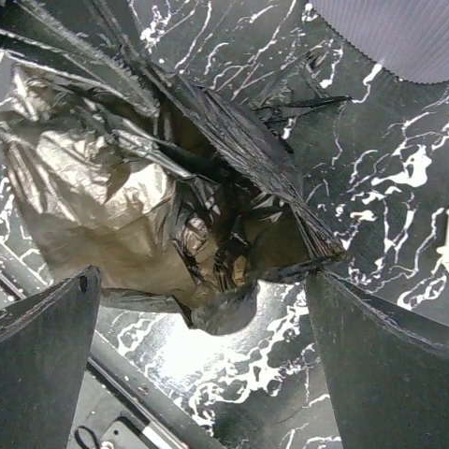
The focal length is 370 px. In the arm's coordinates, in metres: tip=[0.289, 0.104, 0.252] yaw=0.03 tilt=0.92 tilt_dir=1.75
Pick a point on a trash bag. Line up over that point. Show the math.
Trash bag: at (128, 192)
Where the gripper would land: (252, 254)
Offset right in the image ≈ -0.044 m
Offset up in the image ≈ 0.039 m
Image right, in the arm's axes = (cos(yaw), sin(yaw)) = (cos(0.03), sin(0.03)) = (1.000, 0.030)
Image up, in the arm's axes = (-sin(yaw), cos(yaw)) = (-0.030, 1.000)
Move = offset right * image right + offset up * image up = -0.044 * (1.000, 0.030) + 0.039 * (-0.030, 1.000) = (-0.045, 0.038) m
Target = tip + move = (0.289, 0.104) + (-0.045, 0.038) = (0.244, 0.142) m
Distance to move = sqrt((-0.045)^2 + 0.038^2) = 0.059 m
Lined up before the move (within 0.02 m)? 0.059 >= 0.02, so no
